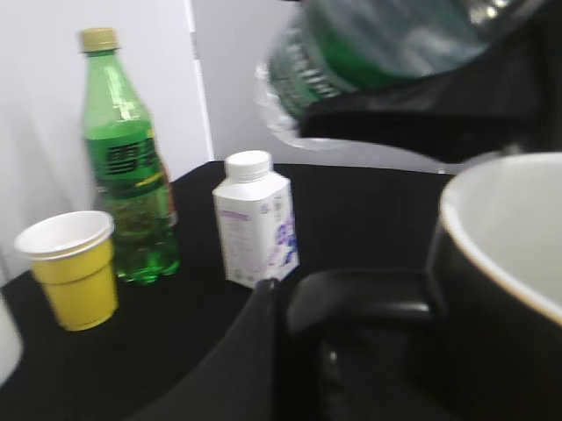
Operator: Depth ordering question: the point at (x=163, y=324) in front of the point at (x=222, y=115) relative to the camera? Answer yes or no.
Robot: Yes
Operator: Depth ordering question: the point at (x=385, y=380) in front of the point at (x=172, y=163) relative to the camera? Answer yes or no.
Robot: Yes
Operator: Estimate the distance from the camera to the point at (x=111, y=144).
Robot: About 37.5 centimeters
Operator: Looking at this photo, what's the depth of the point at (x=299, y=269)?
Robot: About 42.7 centimeters
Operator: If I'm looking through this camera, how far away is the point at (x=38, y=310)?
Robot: About 40.4 centimeters
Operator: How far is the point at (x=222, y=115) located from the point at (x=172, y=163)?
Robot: About 13.2 centimeters
